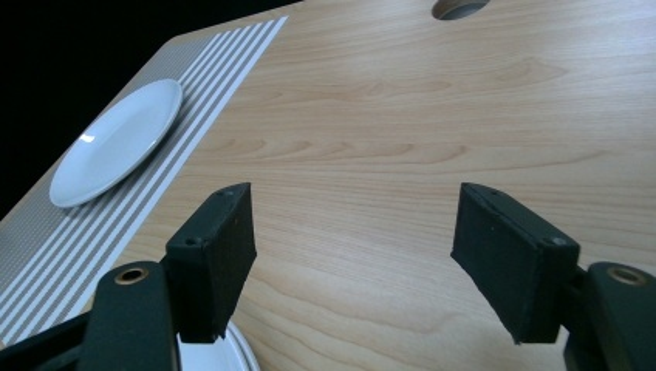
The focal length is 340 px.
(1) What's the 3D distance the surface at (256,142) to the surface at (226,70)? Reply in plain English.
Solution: Approximately 176 millimeters.
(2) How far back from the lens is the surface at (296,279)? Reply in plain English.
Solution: Depth: 201 millimeters.
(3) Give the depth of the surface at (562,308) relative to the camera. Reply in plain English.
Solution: 68 millimeters or so.
